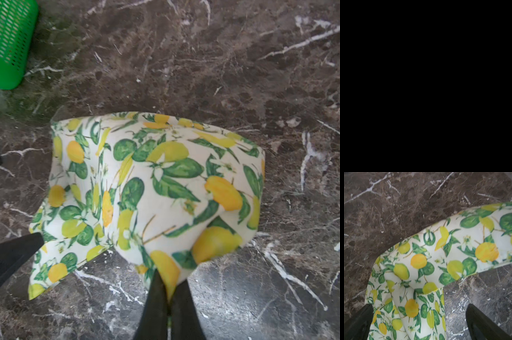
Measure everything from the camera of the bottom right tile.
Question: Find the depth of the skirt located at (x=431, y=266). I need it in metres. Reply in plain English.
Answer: Around 0.133 meters.

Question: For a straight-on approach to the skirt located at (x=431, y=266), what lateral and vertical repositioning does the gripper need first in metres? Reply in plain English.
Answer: Needs 0.018 meters to the right and 0.015 meters up to point at the skirt located at (x=431, y=266).

